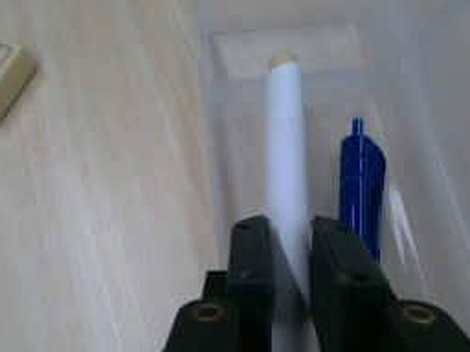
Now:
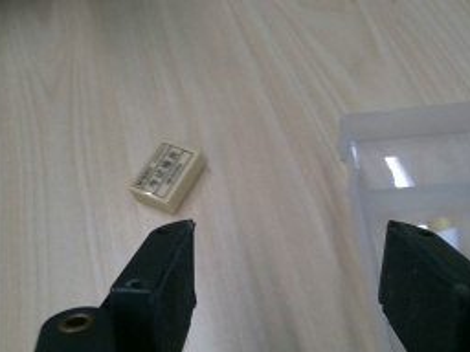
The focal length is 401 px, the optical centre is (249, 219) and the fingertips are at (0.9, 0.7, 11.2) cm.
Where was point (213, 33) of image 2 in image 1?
out of view
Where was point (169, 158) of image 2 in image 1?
out of view
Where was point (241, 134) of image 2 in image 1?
[83, 28]
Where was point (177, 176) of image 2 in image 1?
out of view
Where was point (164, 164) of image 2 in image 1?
out of view
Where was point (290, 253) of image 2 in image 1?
[134, 166]
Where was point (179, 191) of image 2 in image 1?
out of view
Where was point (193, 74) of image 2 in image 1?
out of view
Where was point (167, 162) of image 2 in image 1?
out of view
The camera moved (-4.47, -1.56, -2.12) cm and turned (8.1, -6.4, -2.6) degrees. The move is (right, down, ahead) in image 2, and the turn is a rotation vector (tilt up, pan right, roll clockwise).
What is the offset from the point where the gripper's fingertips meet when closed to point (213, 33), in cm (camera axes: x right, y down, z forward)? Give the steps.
In image 1: out of view, so can't triangulate
Depth by eye: about 25.0 cm
Right of the camera = (x - centre x) * depth / focal length = (213 - 249) * 25.0 / 401 = -2.2 cm
Down from the camera = (y - centre y) * depth / focal length = (33 - 219) * 25.0 / 401 = -11.6 cm
From the fingertips = (right, down, depth) - fingertips = (-2.2, -11.6, 25.0) - (0.9, 0.7, 11.2) = (-3.1, -12.3, 13.8) cm
Would the fingertips close on that exact spot? no
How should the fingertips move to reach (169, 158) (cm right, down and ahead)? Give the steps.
In image 1: out of view, so can't triangulate
Depth by eye: about 19.2 cm
Right of the camera = (x - centre x) * depth / focal length = (169 - 249) * 19.2 / 401 = -3.8 cm
Down from the camera = (y - centre y) * depth / focal length = (158 - 219) * 19.2 / 401 = -2.9 cm
From the fingertips = (right, down, depth) - fingertips = (-3.8, -2.9, 19.2) - (0.9, 0.7, 11.2) = (-4.7, -3.6, 8.0) cm
Would the fingertips close on that exact spot? no
